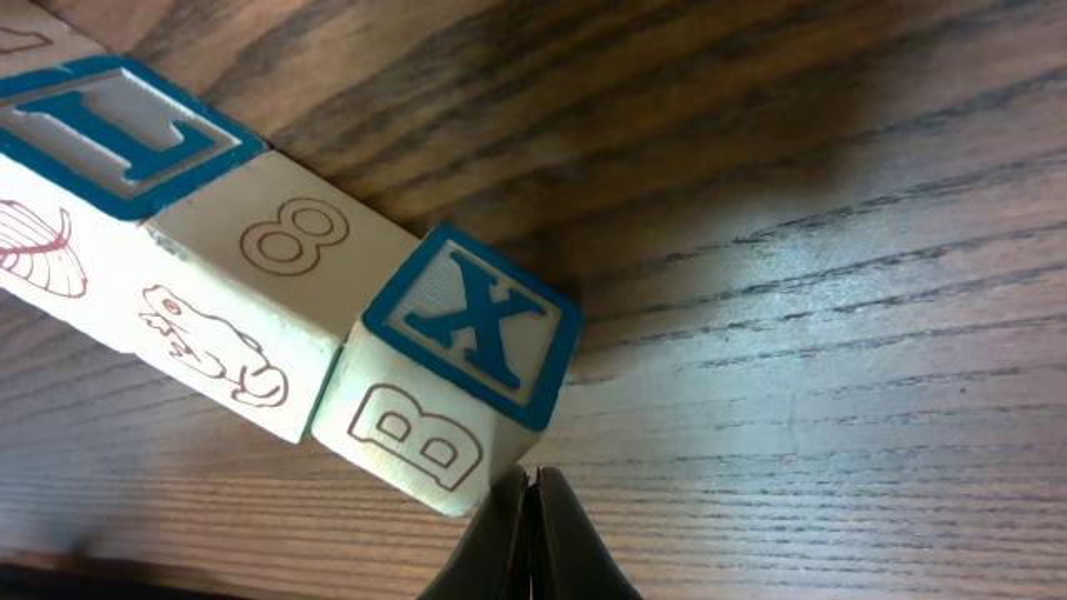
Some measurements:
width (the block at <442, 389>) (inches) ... 1.2
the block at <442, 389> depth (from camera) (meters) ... 0.077
